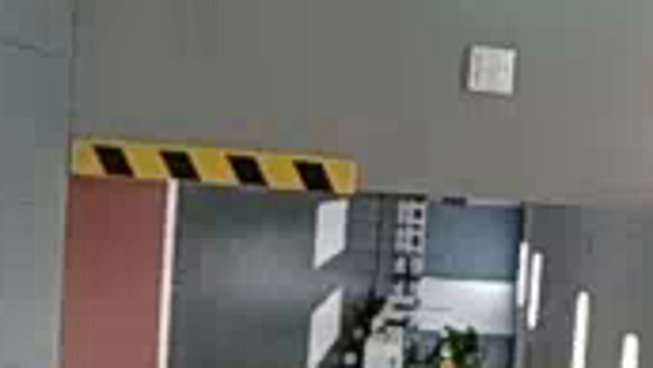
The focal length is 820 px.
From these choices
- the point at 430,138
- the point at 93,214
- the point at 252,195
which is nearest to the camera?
the point at 430,138

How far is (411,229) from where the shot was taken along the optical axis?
1247.8 centimetres

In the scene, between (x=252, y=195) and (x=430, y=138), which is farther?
(x=252, y=195)

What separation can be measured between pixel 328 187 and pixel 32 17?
857mm

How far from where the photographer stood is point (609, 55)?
7.300ft

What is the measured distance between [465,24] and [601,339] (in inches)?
242.37

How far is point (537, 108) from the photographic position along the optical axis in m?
2.25

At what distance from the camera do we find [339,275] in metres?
8.73

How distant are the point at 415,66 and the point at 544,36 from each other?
1.224 feet

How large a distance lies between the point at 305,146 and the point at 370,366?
23.655 feet

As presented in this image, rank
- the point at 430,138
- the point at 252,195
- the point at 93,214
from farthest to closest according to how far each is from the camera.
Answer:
the point at 252,195 > the point at 93,214 > the point at 430,138

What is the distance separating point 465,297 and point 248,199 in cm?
805.5

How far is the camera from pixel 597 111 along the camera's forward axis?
2.23 m

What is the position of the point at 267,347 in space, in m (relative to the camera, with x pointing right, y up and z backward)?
(-0.355, -1.051, -5.401)

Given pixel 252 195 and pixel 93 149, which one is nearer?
pixel 93 149

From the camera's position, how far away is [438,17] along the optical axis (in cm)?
230.1

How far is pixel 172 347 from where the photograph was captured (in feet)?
11.81

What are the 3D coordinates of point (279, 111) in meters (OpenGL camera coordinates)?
(-0.122, 0.201, -2.366)

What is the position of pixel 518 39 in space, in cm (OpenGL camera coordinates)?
(53.9, 40.7, -226.5)

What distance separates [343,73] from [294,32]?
0.18 meters

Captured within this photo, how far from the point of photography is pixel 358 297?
10.58m

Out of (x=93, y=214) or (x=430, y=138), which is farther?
(x=93, y=214)

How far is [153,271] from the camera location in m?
3.30
